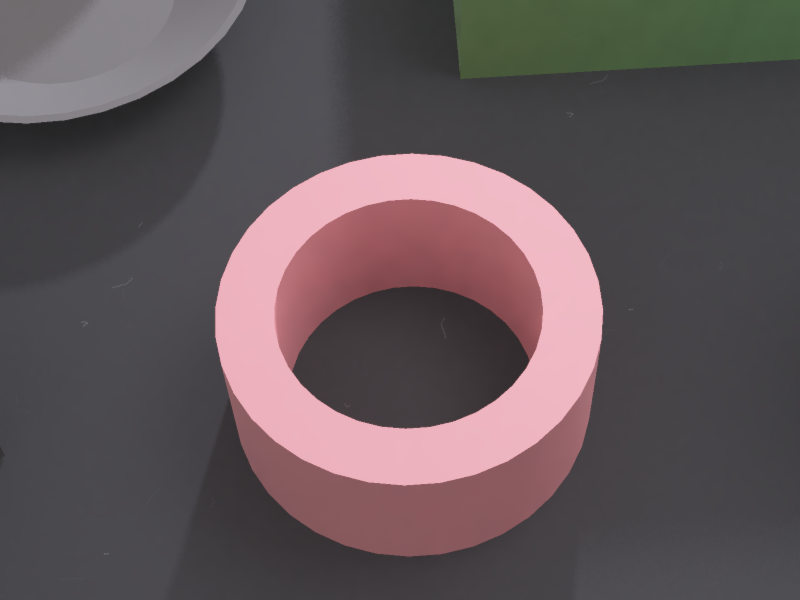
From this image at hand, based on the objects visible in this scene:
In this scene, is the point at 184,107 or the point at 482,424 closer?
the point at 482,424

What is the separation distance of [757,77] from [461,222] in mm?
142

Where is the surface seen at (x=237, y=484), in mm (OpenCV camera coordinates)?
(-49, 55, 475)

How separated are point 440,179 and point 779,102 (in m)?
0.142

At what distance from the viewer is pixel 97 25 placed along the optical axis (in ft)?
1.863

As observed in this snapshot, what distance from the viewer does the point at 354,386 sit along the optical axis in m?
0.492

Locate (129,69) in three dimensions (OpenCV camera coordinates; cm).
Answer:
(-9.4, -8.0, 55.2)

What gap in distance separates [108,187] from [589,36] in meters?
0.170

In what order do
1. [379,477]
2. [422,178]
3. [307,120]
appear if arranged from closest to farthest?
1. [379,477]
2. [422,178]
3. [307,120]

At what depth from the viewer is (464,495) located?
1.415 ft

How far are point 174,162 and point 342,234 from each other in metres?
0.091

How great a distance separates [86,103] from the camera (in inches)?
20.84

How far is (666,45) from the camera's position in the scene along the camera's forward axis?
54.6 centimetres

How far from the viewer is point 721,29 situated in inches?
21.27

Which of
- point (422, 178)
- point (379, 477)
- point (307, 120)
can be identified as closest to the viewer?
point (379, 477)

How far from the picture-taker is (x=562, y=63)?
551 mm

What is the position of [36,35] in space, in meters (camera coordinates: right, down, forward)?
(-0.129, -0.094, 0.566)

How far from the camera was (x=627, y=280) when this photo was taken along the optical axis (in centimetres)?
50.9

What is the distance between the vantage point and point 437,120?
546mm

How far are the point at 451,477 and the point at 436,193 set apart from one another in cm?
9.3

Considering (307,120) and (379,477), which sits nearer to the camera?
(379,477)

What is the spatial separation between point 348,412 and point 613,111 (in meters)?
0.145
